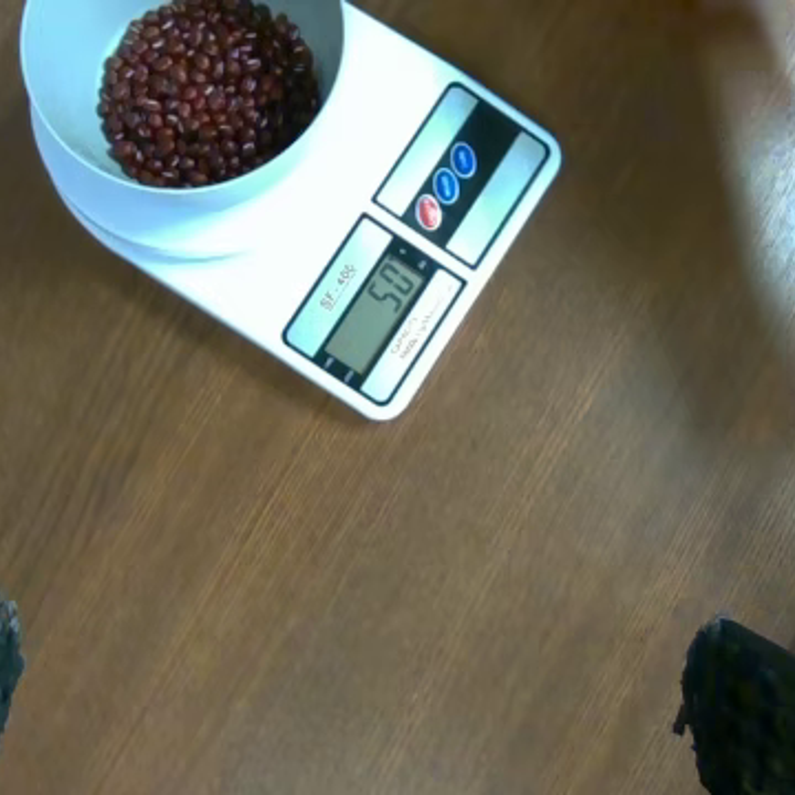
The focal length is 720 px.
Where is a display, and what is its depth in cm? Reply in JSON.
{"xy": [389, 294], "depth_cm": 31.5}
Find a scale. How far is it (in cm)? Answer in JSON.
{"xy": [385, 228], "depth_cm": 31.6}
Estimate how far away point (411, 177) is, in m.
0.319
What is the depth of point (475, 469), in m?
0.325
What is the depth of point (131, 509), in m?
0.325
